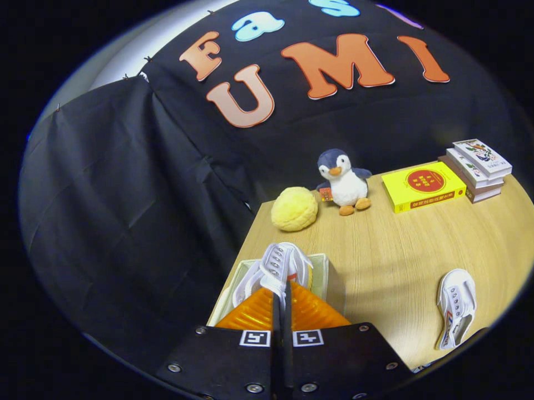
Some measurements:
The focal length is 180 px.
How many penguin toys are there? There is one penguin toy.
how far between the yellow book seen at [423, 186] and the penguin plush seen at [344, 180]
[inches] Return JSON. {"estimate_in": 10}
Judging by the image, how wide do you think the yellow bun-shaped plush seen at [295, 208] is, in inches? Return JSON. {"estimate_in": 6}
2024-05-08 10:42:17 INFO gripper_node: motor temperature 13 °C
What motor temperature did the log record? 13 °C
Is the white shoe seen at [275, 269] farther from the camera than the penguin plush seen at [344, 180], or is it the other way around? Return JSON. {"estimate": "penguin plush"}
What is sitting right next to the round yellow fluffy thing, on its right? A penguin plush
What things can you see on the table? There are a penguin plush, a fluffy yellow ball, a yellow box-like item, a stack of books, a pair of white shoes and a box.
